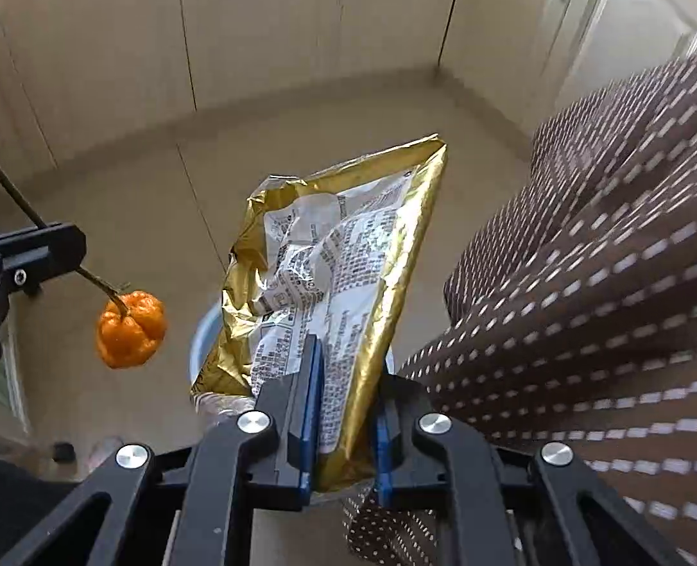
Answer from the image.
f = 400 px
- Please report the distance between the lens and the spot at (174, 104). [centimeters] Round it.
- Around 90 centimeters.
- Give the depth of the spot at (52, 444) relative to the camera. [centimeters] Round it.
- That's 55 centimeters.
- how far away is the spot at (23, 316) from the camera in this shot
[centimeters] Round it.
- 67 centimeters.
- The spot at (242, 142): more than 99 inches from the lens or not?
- No
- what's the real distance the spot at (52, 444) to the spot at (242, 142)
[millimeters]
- Best guess: 883 millimeters.
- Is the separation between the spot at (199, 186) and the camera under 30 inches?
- No
